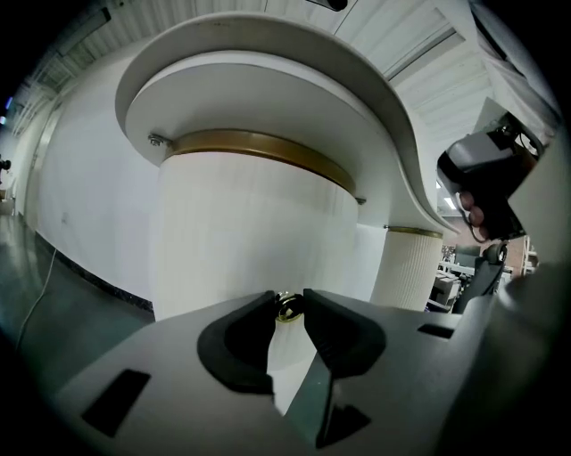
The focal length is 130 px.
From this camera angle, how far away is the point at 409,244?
1.457 feet

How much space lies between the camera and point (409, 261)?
43.7 centimetres

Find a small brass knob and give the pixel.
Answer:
[287, 305]

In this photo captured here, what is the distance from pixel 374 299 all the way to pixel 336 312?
0.724 m

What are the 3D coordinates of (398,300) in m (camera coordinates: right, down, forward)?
(0.492, 0.329, 0.444)

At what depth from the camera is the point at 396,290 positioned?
46.3 centimetres

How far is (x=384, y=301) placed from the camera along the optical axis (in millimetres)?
503

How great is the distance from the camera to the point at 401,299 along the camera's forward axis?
16.99 inches

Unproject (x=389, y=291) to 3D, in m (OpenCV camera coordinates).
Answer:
(0.476, 0.304, 0.495)

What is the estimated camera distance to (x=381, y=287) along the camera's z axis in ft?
1.787

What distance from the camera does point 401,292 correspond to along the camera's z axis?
0.440 metres

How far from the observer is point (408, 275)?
431mm
